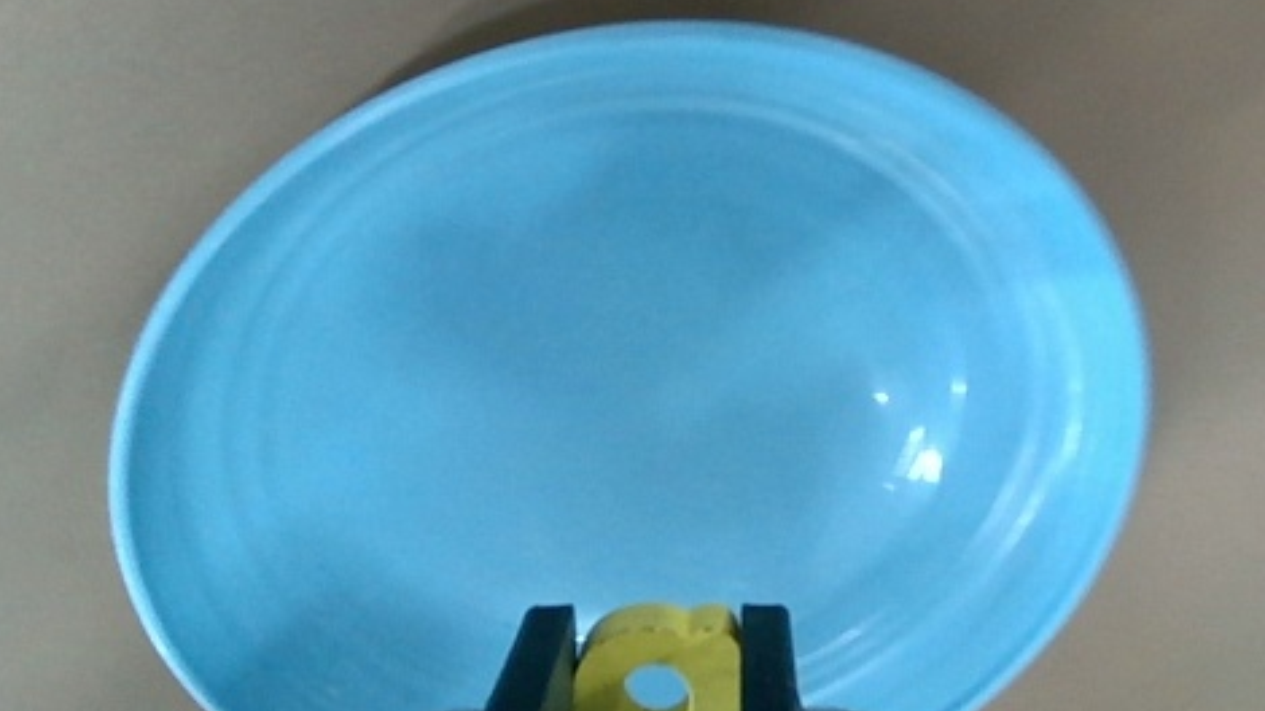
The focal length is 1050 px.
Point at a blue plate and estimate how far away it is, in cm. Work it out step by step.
Position in the image: (676, 311)
Endpoints: (117, 424), (1144, 366)
Size in the image = sqrt((1144 - 117)**2 + (424 - 366)**2) = 1029 px
True size ~ 18.8 cm
Depth = focal length * true size / size in the image = 1050 * 18.8 / 1029 = 19.2 cm
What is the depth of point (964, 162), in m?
0.19
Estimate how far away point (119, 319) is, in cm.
19.8
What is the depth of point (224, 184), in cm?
18.9
